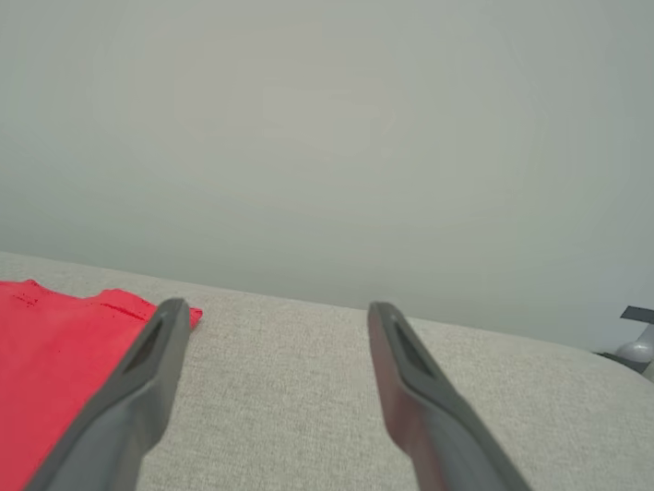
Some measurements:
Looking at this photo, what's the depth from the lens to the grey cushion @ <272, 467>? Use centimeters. 26.2
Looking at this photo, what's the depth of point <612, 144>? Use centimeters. 48.2
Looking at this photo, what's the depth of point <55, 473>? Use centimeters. 5.8
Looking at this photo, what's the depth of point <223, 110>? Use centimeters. 50.2
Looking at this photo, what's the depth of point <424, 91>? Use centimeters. 47.1
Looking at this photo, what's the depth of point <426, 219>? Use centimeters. 55.0
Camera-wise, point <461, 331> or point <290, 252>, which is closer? point <461, 331>
